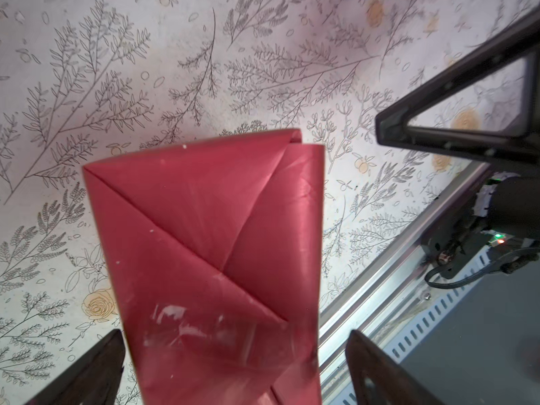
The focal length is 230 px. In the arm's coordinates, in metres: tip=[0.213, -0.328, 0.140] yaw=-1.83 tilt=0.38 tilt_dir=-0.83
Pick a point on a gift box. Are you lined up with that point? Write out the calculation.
Gift box: at (209, 211)
Going straight down, the gripper lands at: (234, 343)
Error right in the picture ~ -0.010 m
Error up in the picture ~ 0.053 m
Picture right, in the arm's axes = (cos(yaw), sin(yaw)) = (cos(-1.83), sin(-1.83)) = (-0.256, -0.967)
Picture up, in the arm's axes = (-sin(yaw), cos(yaw)) = (0.967, -0.256)
Move = error right * picture right + error up * picture up = -0.010 * (-0.256, -0.967) + 0.053 * (0.967, -0.256) = (0.054, -0.004) m
Target = tip + move = (0.213, -0.328) + (0.054, -0.004) = (0.267, -0.332) m
Distance to move = sqrt(0.054**2 + (-0.004)**2) = 0.054 m
Lined up (within 0.02 m)? 0.054 >= 0.02, so no
